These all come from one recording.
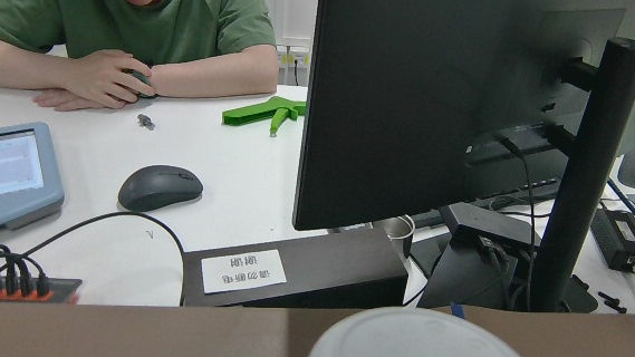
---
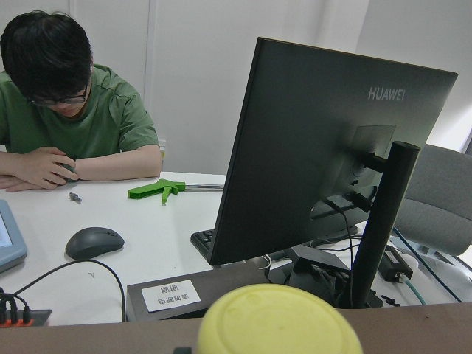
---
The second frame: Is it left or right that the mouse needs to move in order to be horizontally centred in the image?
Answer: right
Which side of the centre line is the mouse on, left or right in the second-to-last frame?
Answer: left
